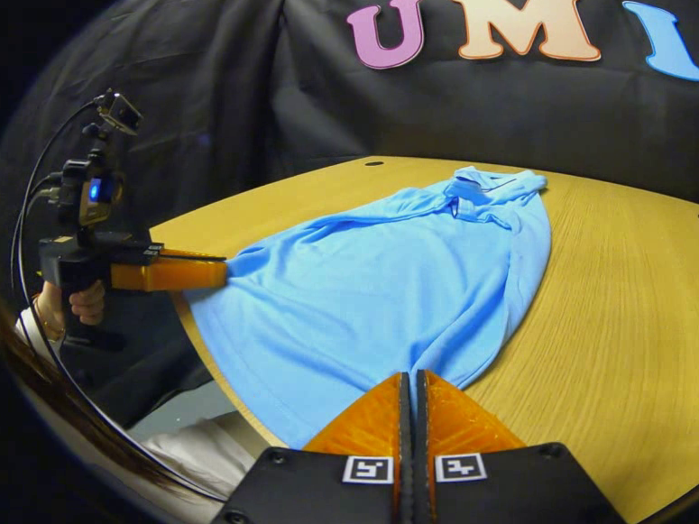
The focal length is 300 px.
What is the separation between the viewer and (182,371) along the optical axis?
804mm

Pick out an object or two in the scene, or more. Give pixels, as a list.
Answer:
- table (665, 317)

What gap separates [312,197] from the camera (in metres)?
0.525

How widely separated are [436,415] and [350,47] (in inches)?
41.23

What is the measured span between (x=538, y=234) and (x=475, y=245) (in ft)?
0.251

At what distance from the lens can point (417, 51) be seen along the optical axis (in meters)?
0.582

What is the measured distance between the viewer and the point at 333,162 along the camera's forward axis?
100.5 centimetres

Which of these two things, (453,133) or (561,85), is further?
(453,133)

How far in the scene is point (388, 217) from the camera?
0.363m

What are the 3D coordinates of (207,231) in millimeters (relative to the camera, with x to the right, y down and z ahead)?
(-249, -56, 455)

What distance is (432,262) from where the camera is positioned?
259mm

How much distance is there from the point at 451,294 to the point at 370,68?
0.860m

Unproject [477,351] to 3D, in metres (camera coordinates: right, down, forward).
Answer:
(0.077, 0.065, 0.159)

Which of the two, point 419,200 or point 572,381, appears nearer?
point 572,381

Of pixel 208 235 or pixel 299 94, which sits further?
pixel 299 94

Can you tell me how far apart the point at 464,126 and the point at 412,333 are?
69.9cm

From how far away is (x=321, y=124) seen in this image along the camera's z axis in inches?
37.63

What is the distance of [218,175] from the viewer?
0.892 meters
